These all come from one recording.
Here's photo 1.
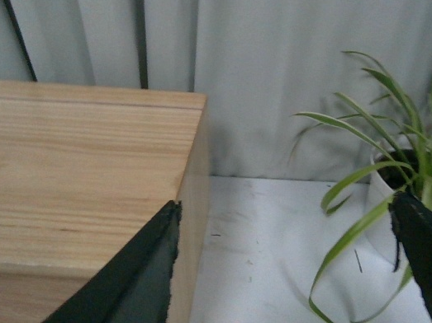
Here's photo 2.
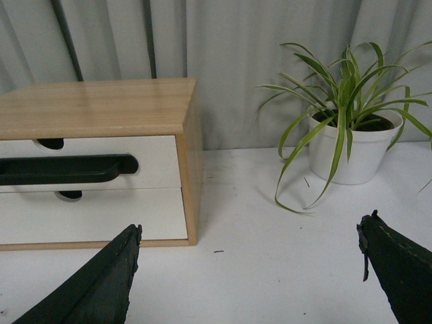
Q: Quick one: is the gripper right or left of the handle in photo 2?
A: right
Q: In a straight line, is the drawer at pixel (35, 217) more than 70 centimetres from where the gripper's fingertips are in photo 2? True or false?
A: false
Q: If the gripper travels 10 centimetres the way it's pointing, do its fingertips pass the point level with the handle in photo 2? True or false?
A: false
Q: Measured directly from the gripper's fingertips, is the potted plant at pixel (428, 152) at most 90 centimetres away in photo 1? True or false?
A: true
